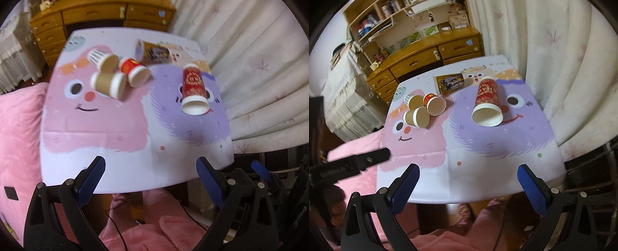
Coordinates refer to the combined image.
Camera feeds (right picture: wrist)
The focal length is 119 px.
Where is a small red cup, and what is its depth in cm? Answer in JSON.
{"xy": [434, 104], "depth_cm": 42.6}
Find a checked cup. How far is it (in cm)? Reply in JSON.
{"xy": [412, 100], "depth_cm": 44.7}
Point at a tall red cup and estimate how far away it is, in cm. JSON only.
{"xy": [487, 102], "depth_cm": 33.6}
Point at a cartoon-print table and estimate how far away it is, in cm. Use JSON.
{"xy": [473, 174], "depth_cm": 33.7}
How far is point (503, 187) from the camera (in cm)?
30.1
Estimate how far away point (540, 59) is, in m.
0.287
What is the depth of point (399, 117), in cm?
51.0
